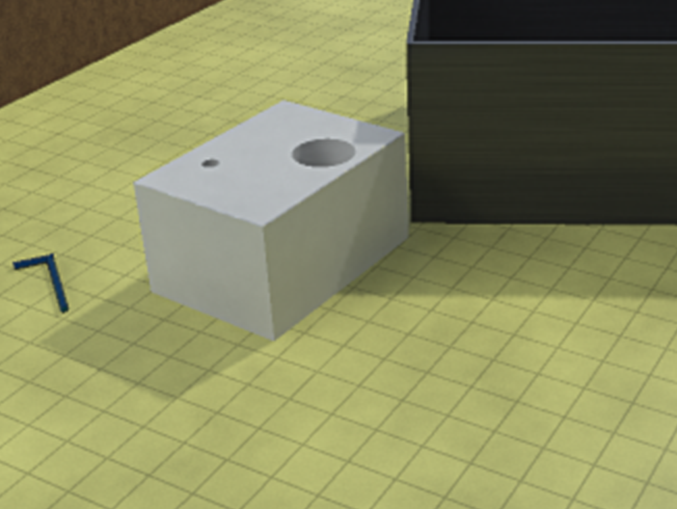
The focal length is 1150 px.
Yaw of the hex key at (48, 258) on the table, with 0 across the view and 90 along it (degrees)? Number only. 70
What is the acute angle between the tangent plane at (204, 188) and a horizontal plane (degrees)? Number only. 0
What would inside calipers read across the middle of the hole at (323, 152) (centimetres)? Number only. 3.0
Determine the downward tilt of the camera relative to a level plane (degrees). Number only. 31
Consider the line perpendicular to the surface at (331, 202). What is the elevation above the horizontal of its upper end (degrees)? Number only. 0
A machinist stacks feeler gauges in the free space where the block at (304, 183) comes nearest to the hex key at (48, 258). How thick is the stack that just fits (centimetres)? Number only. 3.8
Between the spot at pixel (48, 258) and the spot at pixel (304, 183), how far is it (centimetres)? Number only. 14.8
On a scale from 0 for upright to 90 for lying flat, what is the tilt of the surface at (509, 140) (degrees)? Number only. 0
